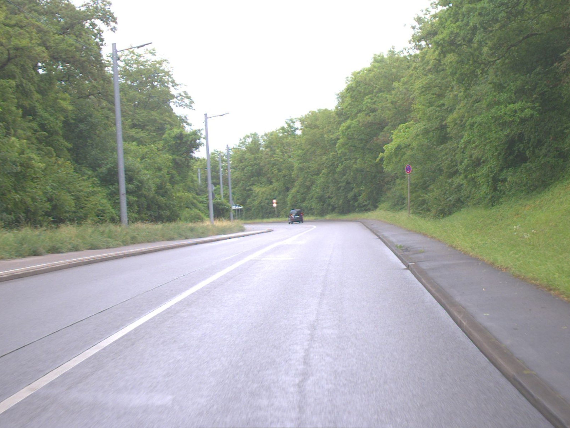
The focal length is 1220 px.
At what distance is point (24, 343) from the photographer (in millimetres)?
12653

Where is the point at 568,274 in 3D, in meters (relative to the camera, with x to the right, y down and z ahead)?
(3.83, 0.81, 16.52)

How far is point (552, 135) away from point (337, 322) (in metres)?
33.8

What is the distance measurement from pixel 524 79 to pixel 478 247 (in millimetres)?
19938

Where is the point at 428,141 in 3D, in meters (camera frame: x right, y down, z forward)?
(8.59, -4.30, 73.14)

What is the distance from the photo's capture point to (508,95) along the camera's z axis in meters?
45.0

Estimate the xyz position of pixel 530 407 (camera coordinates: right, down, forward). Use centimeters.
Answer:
(173, 134, 858)

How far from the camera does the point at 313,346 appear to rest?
40.0ft

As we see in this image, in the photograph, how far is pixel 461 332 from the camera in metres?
13.3

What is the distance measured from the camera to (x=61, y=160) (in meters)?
56.4

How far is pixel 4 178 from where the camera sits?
131 ft

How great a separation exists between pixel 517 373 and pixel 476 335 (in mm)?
2907

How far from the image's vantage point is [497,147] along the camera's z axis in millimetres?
49274

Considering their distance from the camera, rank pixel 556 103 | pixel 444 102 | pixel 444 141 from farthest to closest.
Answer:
1. pixel 444 141
2. pixel 444 102
3. pixel 556 103

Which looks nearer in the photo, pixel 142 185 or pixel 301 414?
pixel 301 414

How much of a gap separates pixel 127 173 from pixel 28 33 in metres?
16.0

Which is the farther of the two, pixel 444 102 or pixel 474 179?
pixel 444 102

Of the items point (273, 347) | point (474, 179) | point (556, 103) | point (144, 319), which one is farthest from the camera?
point (474, 179)

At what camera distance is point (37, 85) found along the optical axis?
5912 centimetres

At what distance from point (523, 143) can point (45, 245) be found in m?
22.3

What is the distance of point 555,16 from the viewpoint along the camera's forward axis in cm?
5168

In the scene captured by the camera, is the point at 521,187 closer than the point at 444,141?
Yes

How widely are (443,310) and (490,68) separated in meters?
34.8
